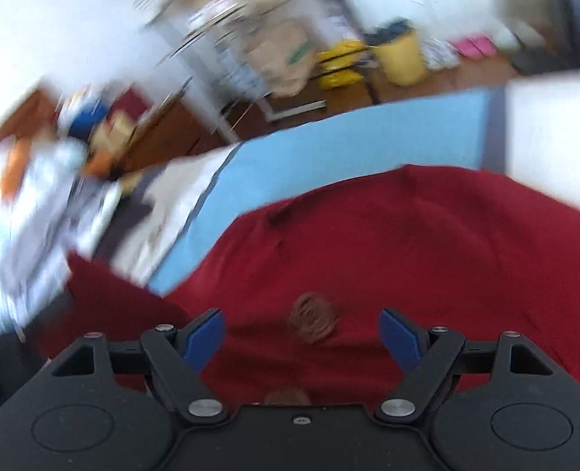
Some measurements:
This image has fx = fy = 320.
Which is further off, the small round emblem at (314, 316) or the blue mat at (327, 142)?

The blue mat lies farther out.

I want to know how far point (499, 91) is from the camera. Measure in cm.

Estimated at 33.0 centimetres.

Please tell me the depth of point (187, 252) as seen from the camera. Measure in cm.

Roughly 52.3 centimetres.

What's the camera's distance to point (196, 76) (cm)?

Roughly 176.8 centimetres.

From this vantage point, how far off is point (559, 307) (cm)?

Roughly 15.1 centimetres from the viewpoint.

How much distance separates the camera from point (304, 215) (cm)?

It's about 36.9 centimetres away.

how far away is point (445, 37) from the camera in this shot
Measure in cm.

About 128.6 centimetres.

